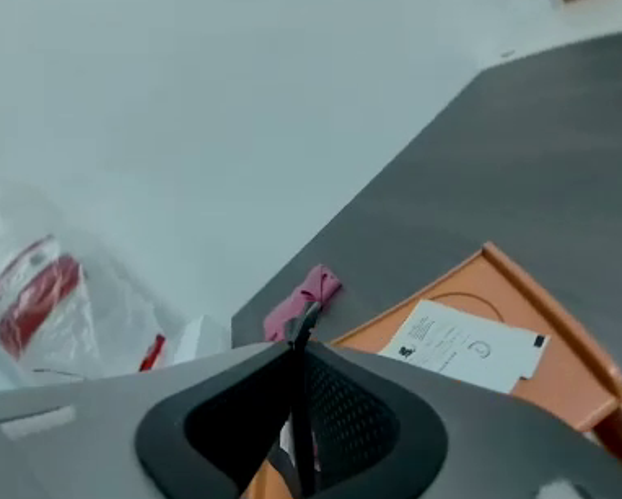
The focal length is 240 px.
A straight line from the white paper at x=468, y=346 to the orange tray at x=508, y=281 would be 5.5 cm long.
Of the point at x=140, y=204 and the orange tray at x=508, y=281, the one farther from the camera is the point at x=140, y=204.
The white paper at x=468, y=346 is at a depth of 13.4 cm.
In this image, the depth of the point at x=243, y=20 is roughly 43.1 cm.
Looking through the camera, the point at x=116, y=304 is about 34.7 cm away.
From the viewpoint of this photo, the point at x=500, y=289 is 14.7 cm away.
The Euclidean distance from the point at x=140, y=204 to the point at x=209, y=22 measures 46.0 cm.
The range from the camera to the point at x=416, y=35 is 55.6 cm.
